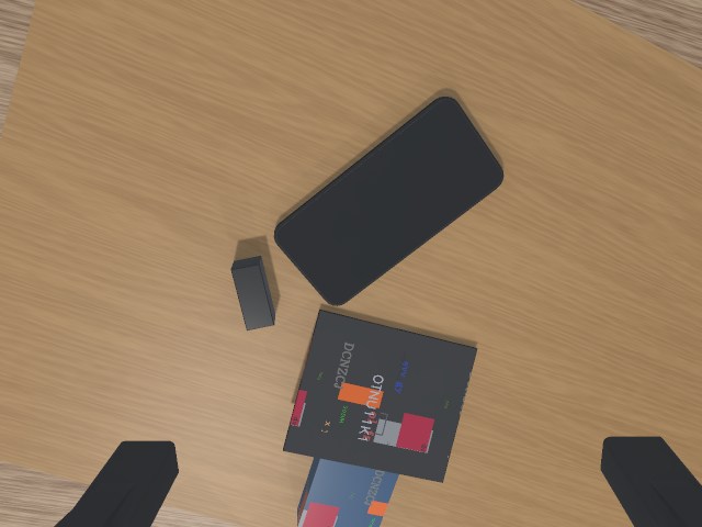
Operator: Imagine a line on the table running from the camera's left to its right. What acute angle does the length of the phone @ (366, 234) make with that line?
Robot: approximately 38°
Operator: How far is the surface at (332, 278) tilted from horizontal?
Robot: approximately 0°
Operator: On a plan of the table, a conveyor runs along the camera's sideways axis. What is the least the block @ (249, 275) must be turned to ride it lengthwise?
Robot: approximately 80°
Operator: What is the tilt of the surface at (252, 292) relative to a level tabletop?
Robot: approximately 0°
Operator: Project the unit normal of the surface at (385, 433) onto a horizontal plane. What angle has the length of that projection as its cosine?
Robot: approximately 74°
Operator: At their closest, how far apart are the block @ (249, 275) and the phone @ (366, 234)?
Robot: approximately 14 mm
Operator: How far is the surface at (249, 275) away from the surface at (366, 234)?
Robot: approximately 81 mm
